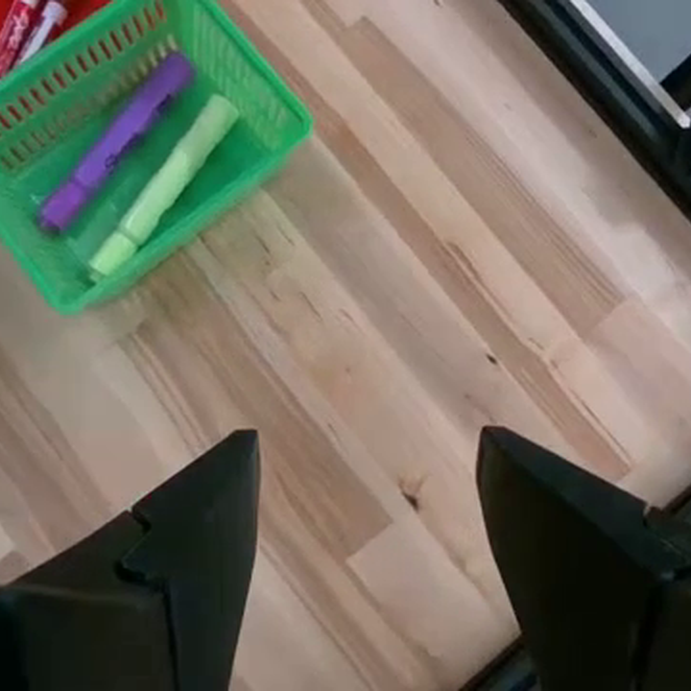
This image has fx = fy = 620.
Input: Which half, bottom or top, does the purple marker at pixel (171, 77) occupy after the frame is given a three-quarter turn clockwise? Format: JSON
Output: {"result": "bottom"}
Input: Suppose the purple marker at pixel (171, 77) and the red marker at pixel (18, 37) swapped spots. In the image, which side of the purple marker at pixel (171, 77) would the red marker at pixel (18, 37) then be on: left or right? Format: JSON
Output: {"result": "right"}
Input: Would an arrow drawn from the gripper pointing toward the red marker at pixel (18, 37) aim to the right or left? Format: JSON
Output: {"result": "left"}
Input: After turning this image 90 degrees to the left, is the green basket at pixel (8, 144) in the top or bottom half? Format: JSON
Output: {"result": "bottom"}
